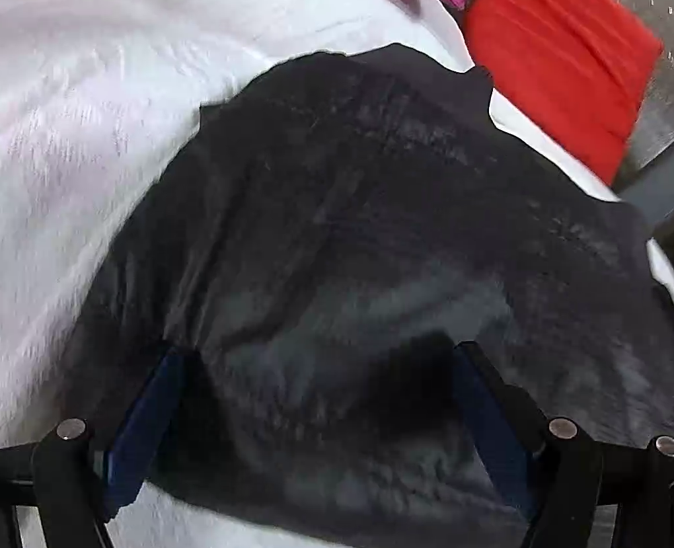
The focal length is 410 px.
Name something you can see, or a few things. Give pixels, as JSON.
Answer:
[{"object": "garment", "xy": [381, 261]}]

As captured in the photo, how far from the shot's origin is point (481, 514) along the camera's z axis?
0.11 m

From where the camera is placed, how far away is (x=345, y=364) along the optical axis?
0.404 ft

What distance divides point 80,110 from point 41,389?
16.2 centimetres

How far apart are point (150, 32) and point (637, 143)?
1.01 meters

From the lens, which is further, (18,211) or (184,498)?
(18,211)

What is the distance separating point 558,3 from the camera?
1.706ft

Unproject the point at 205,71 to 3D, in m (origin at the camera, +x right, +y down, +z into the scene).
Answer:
(-0.095, -0.146, 0.258)

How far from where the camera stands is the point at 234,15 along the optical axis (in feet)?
0.99

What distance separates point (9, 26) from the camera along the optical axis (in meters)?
0.19

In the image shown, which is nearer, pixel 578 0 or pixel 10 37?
pixel 10 37

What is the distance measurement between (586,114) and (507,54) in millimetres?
186

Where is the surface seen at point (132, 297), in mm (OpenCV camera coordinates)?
(-64, 8, 116)

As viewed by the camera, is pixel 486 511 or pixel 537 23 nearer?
pixel 486 511

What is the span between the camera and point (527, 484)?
2.69 inches

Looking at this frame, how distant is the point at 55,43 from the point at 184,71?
107mm

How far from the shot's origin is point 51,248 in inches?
5.76

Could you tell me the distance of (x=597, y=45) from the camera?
1.774 ft
